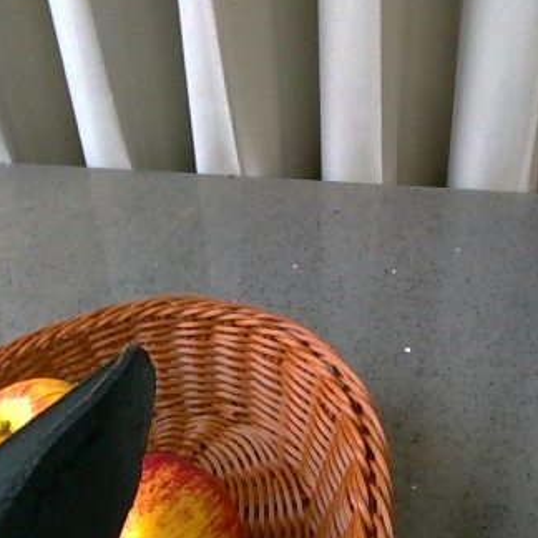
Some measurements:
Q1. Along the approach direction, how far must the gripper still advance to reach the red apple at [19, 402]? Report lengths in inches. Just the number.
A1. 6.2

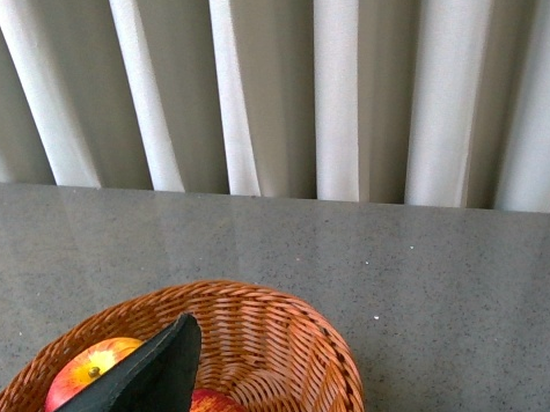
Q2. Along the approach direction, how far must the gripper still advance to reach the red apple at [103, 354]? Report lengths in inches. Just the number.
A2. 6.2

